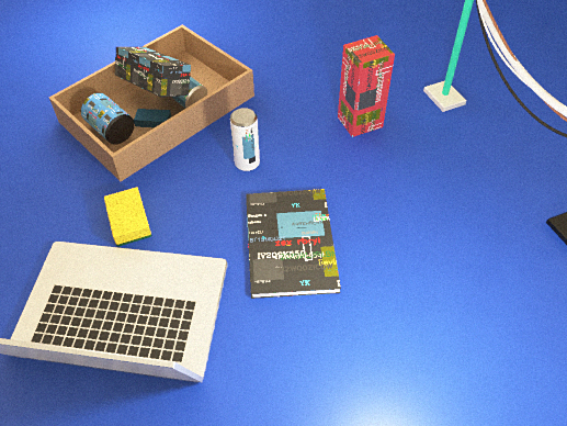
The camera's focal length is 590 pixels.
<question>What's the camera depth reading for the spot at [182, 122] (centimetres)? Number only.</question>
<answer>124.0</answer>
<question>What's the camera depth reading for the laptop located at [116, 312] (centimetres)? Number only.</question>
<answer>100.5</answer>
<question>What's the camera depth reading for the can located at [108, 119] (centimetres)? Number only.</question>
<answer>121.9</answer>
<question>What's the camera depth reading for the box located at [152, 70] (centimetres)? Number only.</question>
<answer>121.0</answer>
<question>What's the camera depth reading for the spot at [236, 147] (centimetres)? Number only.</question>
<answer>117.1</answer>
